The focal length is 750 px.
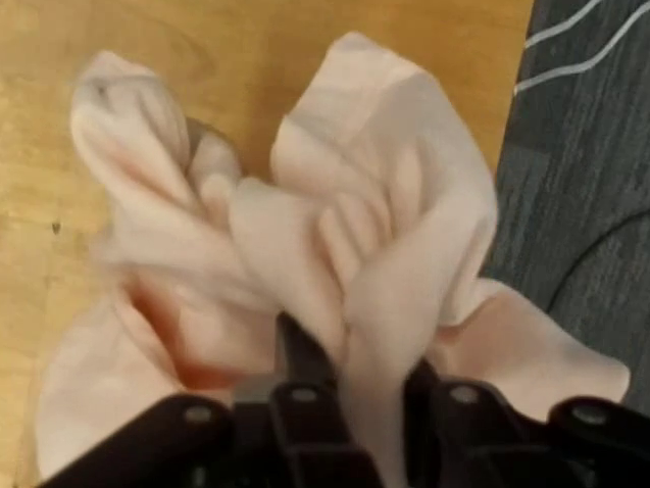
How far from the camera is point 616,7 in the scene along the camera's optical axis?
4.849ft

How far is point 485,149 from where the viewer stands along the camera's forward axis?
0.43 m

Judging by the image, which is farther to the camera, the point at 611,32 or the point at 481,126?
the point at 611,32

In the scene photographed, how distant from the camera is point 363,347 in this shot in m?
0.15

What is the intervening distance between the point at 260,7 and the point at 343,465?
0.34m

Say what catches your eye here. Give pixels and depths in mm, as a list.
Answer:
- bunched peach cloth (406,155): 174 mm

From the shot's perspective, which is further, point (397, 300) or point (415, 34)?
point (415, 34)

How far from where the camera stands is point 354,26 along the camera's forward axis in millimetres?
414

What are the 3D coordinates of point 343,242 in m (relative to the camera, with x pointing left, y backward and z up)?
(-0.004, -0.168, 0.000)

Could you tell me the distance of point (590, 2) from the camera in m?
1.47

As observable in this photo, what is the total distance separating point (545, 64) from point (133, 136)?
4.588ft

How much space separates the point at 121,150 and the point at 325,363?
0.07 metres

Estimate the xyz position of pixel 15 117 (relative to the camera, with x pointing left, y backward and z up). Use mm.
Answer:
(168, -389, 69)

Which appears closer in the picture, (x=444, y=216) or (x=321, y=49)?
(x=444, y=216)

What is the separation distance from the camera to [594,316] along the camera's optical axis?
5.099 feet

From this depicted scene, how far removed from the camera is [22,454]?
406 mm

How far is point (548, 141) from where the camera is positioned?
1.49m

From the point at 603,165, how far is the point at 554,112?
13.8cm
